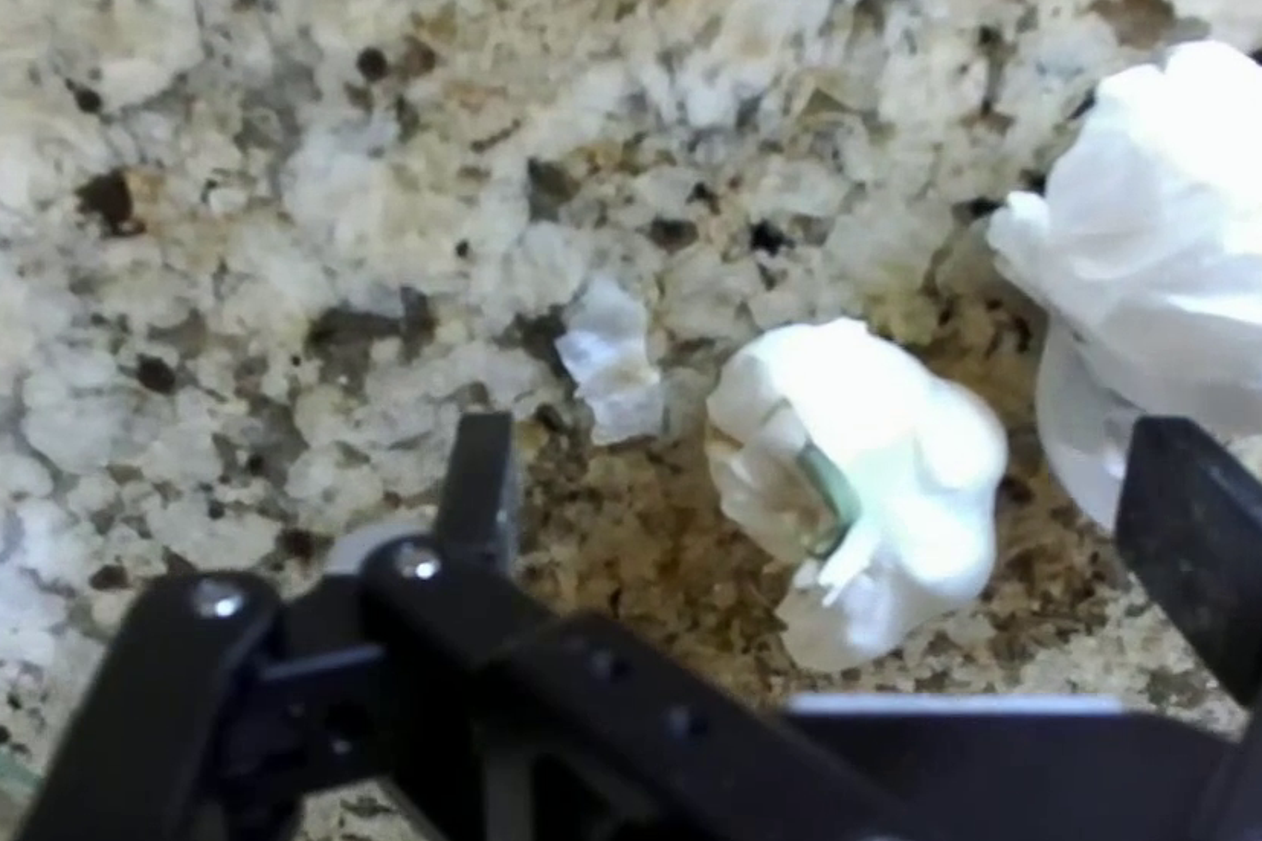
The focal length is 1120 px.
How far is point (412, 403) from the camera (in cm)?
18.5
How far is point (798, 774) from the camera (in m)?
0.08
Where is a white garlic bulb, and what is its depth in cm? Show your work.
Position in the image: (856, 449)
Edge pixels: (795, 326), (931, 617)
Apparent size = sqrt((931 - 795)^2 + (617 - 326)^2) = 321 px
Physical size: about 4.7 cm
Depth = focal length * physical size / apparent size = 1120 * 4.7 / 321 = 16.4 cm
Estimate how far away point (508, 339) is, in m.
0.18
